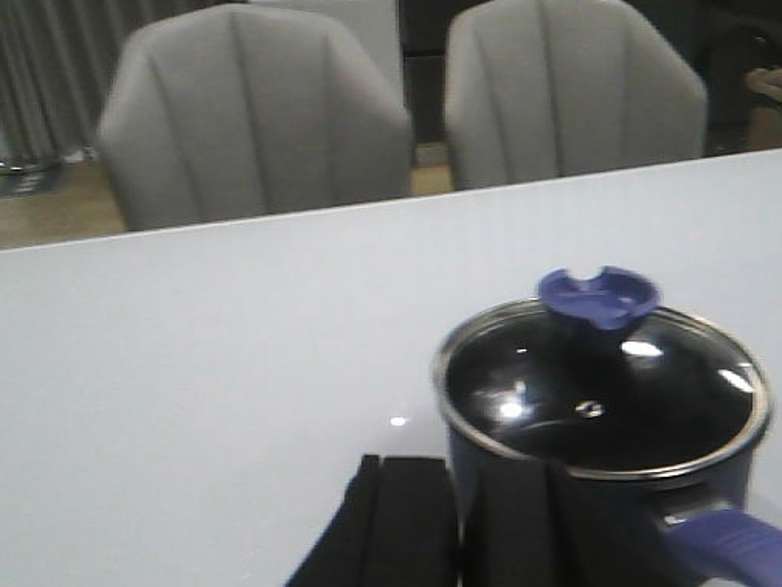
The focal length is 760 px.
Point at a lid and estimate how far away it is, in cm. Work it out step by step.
Location: (658, 402)
Opposite edges: (434, 381), (769, 401)
Span in the image = sqrt((769 - 434)^2 + (401 - 381)^2) = 336 px
Actual span: about 16.4 cm
Depth = focal length * actual span / span in the image = 760 * 16.4 / 336 = 37.1 cm
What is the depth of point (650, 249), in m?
0.762
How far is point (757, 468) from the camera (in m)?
0.462
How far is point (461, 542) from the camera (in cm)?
9.9
